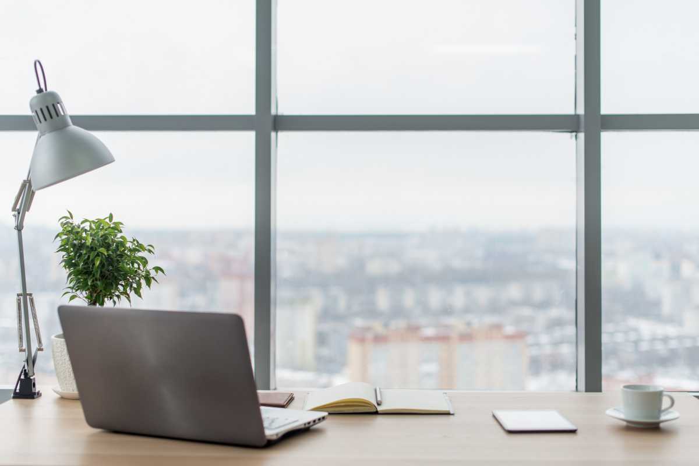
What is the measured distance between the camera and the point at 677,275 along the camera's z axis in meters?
2.21

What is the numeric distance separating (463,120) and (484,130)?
0.29 feet

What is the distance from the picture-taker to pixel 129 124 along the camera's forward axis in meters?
2.19

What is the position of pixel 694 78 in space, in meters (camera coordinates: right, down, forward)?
(1.28, -0.57, 2.20)

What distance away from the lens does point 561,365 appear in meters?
2.23

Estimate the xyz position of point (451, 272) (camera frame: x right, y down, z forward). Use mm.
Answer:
(386, 149, 2242)

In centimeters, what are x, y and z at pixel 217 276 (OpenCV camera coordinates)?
(-50, 17, 226)

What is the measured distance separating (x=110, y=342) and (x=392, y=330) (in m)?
1.19

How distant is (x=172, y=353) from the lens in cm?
123

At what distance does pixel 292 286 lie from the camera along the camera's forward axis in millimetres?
2266

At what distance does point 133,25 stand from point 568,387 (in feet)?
7.06

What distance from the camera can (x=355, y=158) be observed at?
7.39ft

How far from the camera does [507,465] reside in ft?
3.73

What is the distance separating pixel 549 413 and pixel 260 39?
157 cm

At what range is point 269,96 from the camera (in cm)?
214

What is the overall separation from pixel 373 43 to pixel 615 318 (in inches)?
54.1

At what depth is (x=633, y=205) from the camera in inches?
87.0

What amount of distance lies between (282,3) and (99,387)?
61.6 inches
